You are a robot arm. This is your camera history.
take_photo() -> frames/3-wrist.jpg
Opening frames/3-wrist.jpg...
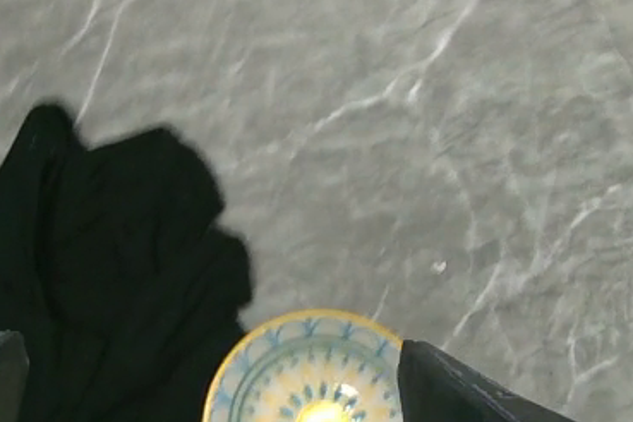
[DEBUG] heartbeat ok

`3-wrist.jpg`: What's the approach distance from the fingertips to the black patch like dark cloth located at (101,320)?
5.9 inches.
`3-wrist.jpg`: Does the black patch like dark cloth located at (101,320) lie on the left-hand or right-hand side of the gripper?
Left.
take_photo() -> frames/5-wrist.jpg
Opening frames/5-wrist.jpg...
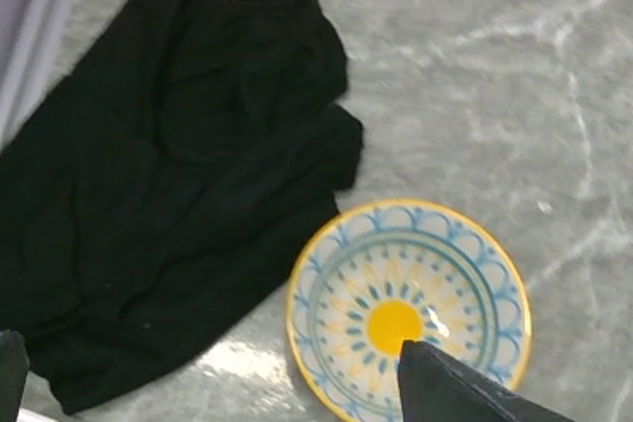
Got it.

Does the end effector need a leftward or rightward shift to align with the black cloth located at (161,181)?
Left.
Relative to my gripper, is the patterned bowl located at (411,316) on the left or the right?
Right.
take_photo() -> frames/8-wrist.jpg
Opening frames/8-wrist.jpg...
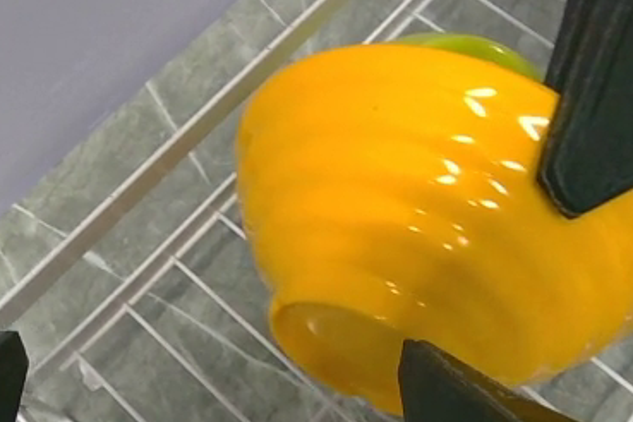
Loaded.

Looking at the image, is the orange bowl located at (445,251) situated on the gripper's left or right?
Right.
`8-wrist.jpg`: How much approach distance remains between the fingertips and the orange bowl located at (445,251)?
0.7 inches.
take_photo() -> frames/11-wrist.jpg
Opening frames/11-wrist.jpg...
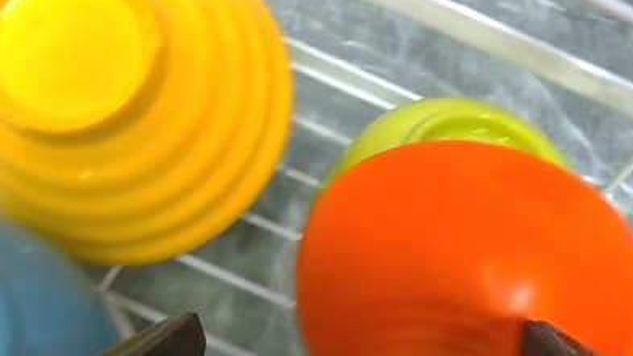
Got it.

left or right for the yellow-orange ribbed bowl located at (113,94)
Left.
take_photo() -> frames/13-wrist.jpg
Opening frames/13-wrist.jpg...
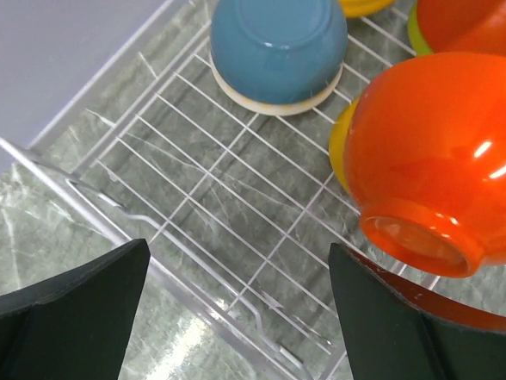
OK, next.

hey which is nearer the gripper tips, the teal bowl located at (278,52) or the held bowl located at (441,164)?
The held bowl.
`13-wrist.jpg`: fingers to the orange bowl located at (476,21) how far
10.7 inches.
